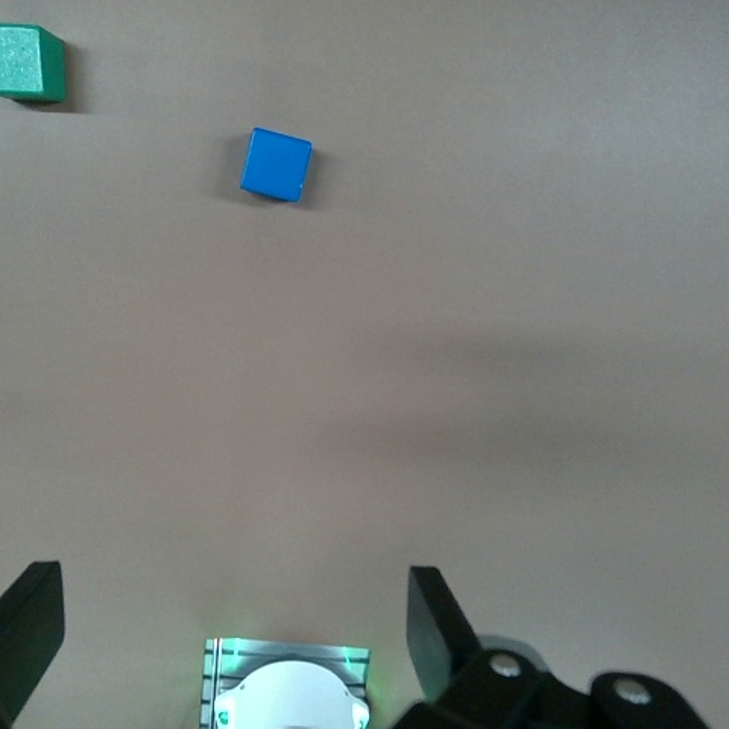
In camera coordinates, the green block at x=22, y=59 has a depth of 456 mm.
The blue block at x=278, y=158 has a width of 50 mm.
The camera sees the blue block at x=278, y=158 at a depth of 479 mm.
